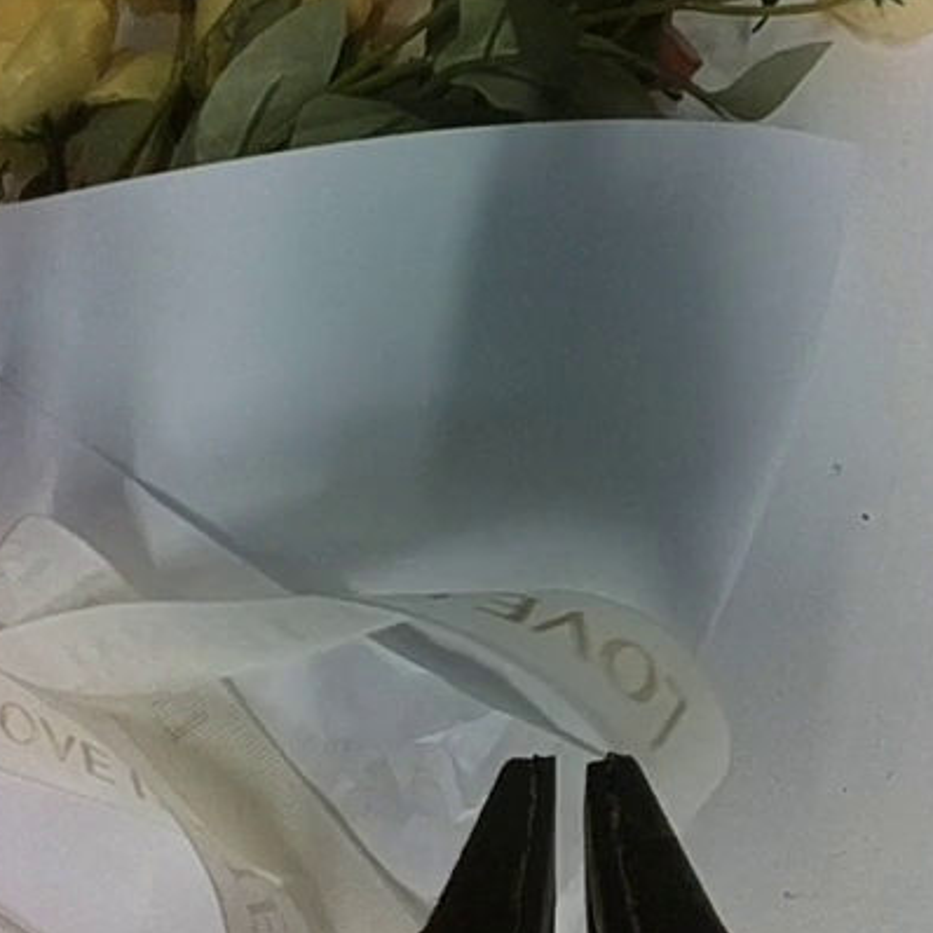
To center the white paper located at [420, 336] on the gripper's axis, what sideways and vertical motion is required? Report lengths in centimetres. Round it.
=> left by 3 / up by 3
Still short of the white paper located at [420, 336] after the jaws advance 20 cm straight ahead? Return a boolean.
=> false
